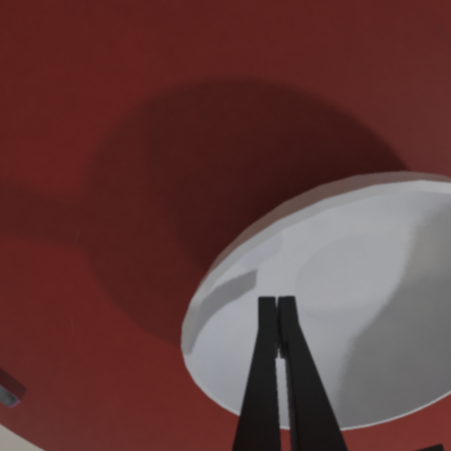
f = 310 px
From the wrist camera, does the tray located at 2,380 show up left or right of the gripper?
For the tray located at 2,380, it's left.
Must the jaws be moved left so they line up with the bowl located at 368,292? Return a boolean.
false
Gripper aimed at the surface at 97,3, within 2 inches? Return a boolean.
false
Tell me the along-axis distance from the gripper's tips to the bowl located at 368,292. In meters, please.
0.018 meters from the fingertips.
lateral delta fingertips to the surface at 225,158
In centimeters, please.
Probably 2.1 centimeters to the left.
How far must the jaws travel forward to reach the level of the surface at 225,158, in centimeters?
Close to 2.6 centimeters.
